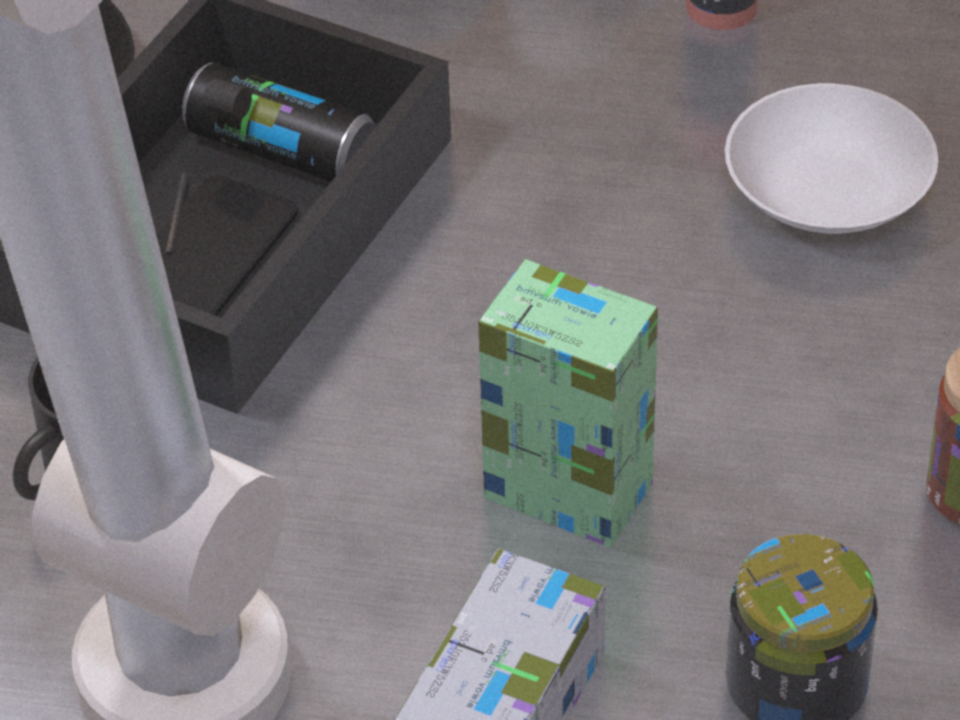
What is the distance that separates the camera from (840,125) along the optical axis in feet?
6.911

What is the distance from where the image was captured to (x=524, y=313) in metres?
1.775

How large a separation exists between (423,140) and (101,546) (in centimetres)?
53.3

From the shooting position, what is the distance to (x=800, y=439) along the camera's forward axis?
192.0 cm

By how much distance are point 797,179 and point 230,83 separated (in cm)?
40.6

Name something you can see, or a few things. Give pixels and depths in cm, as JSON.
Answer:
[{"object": "cap", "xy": [227, 98], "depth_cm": 205.6}, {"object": "bowl", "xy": [831, 157], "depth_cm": 209.8}]

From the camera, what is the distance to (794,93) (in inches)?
82.77

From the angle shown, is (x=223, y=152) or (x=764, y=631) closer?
(x=764, y=631)

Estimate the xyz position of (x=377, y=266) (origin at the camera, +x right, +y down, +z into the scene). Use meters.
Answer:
(-0.071, -0.065, 2.038)

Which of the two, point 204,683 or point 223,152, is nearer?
point 204,683

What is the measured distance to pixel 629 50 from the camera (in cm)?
218.8

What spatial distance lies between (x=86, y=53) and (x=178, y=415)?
0.910ft

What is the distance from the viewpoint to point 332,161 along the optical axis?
6.746 feet

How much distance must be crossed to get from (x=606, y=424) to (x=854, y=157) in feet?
1.363

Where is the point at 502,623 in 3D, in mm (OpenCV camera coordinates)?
(13, 156, 1738)

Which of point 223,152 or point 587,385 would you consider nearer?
point 587,385

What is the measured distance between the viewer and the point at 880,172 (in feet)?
6.843

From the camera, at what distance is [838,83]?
2.158 meters
